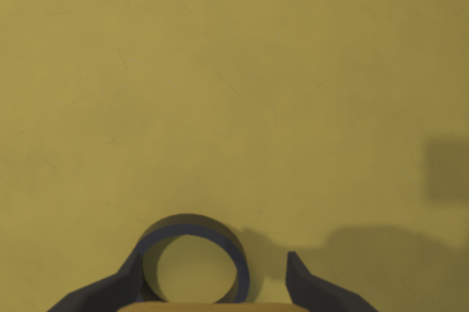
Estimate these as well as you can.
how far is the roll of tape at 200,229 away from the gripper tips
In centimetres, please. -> about 8.2 centimetres
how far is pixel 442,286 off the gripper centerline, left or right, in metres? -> right by 0.220 metres
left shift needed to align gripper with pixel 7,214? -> yes
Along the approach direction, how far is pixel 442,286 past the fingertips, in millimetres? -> about 103 millimetres
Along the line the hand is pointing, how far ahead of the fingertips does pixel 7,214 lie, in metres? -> about 0.106 metres
